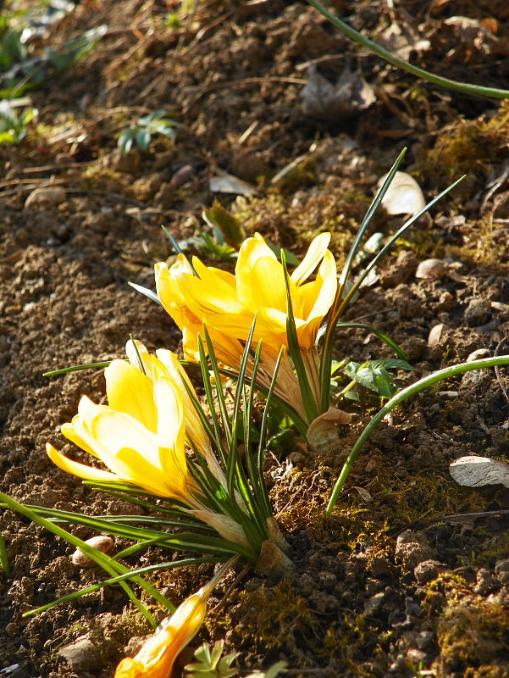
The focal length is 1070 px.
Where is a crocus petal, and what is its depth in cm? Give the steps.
Position in the image: (123, 441)
Edges: (95, 417), (159, 471)
Size in pixels = √((159 - 95)² + (471 - 417)²) = 84 px
Real size ≈ 2.4 cm
Depth = focal length · real size / size in pixels = 1070 · 2.4 / 84 = 30.6 cm
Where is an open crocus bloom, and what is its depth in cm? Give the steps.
Position in the image: (147, 435)
Edges: (105, 370), (242, 545)
Size in pixels = √((242 - 105)² + (545 - 370)²) = 222 px
Real size ≈ 6.4 cm
Depth = focal length · real size / size in pixels = 1070 · 6.4 / 222 = 30.8 cm
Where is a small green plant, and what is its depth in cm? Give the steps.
Position in the image: (374, 376)
Edges: (341, 391), (412, 368)
Size in pixels = √((412 - 341)² + (391 - 368)²) = 75 px
Real size ≈ 2.6 cm
Depth = focal length · real size / size in pixels = 1070 · 2.6 / 75 = 37.1 cm
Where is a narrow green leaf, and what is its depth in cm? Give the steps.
Position in the image: (343, 283)
Edges: (323, 410), (404, 148)
Size in pixels = √((404 - 323)² + (410 - 148)²) = 274 px
Real size ≈ 9.0 cm
Depth = focal length · real size / size in pixels = 1070 · 9.0 / 274 = 35.1 cm
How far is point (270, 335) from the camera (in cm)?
33.7
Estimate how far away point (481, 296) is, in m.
0.42
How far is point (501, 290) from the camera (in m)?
0.41
